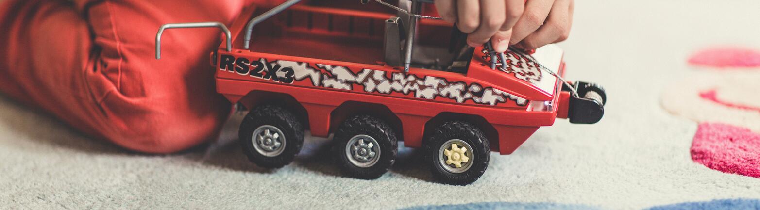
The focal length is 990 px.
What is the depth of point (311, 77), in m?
0.540
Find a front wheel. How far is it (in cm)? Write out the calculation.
Position in the image: (457, 153)
Opposite edges: (428, 138), (487, 167)
Size in the image = sqrt((487 - 428)^2 + (167 - 138)^2) = 66 px
Physical size: about 3.6 cm
Depth = focal length * physical size / size in the image = 990 * 3.6 / 66 = 54.0 cm
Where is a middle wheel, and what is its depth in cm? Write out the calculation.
Position in the image: (364, 147)
Opposite edges: (336, 131), (392, 164)
Size in the image = sqrt((392 - 336)^2 + (164 - 131)^2) = 65 px
Physical size: about 3.6 cm
Depth = focal length * physical size / size in the image = 990 * 3.6 / 65 = 54.8 cm
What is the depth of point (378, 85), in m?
0.534
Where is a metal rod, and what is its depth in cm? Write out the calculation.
Position in the image: (192, 25)
Opposite edges: (156, 36), (228, 29)
Size in the image = sqrt((228 - 156)^2 + (36 - 29)^2) = 72 px
Physical size: about 4.0 cm
Depth = focal length * physical size / size in the image = 990 * 4.0 / 72 = 55.0 cm
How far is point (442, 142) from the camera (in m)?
0.542
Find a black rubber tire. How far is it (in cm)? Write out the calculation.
Position in the image: (278, 122)
Opposite edges: (245, 117), (298, 152)
Size in the image = sqrt((298 - 245)^2 + (152 - 117)^2) = 64 px
Physical size: about 3.5 cm
Depth = focal length * physical size / size in the image = 990 * 3.5 / 64 = 54.1 cm
